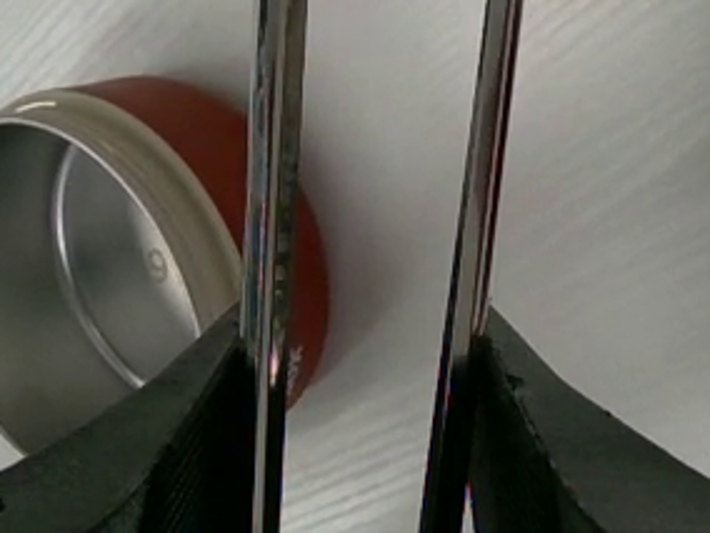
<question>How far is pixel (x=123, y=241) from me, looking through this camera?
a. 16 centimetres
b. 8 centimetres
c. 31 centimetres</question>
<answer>c. 31 centimetres</answer>
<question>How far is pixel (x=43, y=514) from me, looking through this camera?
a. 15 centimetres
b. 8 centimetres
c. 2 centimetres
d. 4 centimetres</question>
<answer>b. 8 centimetres</answer>
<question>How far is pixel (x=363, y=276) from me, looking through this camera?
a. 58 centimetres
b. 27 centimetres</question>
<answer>b. 27 centimetres</answer>
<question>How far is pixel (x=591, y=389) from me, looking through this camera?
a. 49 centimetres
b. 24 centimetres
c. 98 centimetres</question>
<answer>b. 24 centimetres</answer>
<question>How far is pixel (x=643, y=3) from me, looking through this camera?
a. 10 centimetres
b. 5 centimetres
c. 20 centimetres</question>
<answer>c. 20 centimetres</answer>
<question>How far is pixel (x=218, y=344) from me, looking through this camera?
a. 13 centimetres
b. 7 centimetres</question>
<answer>a. 13 centimetres</answer>
